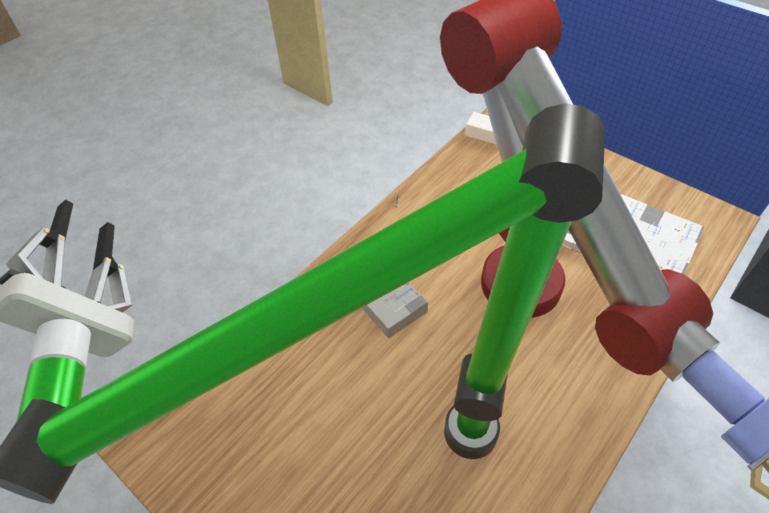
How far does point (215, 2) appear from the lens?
316.4cm

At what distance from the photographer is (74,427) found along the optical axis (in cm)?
41.2

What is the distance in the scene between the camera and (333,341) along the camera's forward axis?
34.23 inches

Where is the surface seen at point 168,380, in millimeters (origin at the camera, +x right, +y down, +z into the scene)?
(-151, 86, 403)

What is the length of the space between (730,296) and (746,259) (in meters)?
0.191

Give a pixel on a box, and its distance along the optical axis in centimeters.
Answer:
(396, 309), 86.8 centimeters

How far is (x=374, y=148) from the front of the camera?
7.797 ft

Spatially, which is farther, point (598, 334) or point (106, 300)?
point (106, 300)

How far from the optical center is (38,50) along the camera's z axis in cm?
290.7

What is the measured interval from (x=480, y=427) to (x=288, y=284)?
0.404 m

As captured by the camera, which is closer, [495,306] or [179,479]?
[495,306]

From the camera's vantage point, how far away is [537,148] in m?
0.370

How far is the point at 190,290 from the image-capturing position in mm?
1953

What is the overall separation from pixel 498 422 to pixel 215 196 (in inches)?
68.51

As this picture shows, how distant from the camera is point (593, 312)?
88.9 cm

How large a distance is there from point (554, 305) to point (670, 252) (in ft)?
0.741

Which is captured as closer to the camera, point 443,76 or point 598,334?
point 598,334

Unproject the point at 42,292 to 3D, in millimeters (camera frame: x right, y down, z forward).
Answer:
(-287, 30, 483)
